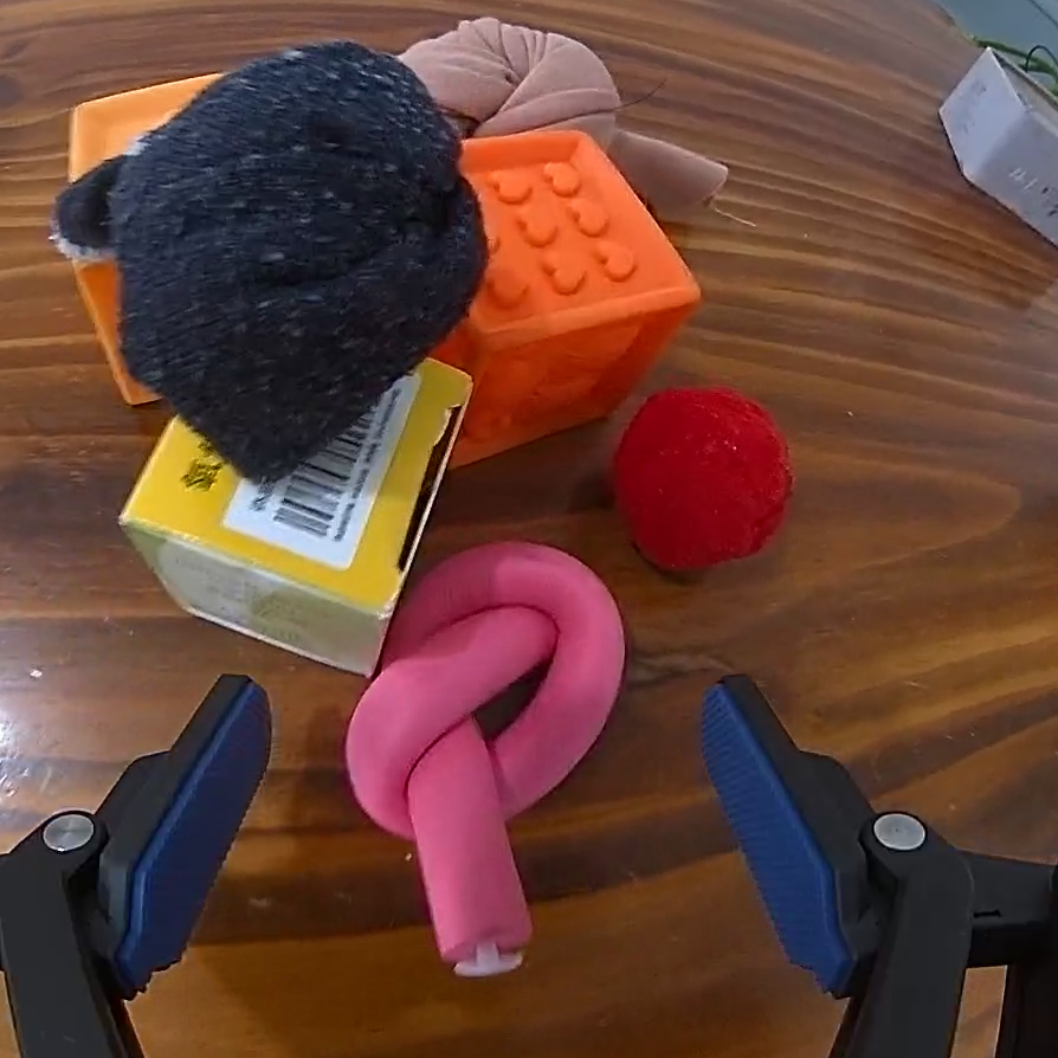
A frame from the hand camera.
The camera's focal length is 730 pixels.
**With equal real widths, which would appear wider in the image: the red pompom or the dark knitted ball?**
the dark knitted ball

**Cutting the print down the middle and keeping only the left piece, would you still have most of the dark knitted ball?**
yes

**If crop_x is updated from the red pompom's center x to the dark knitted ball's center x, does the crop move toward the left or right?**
left

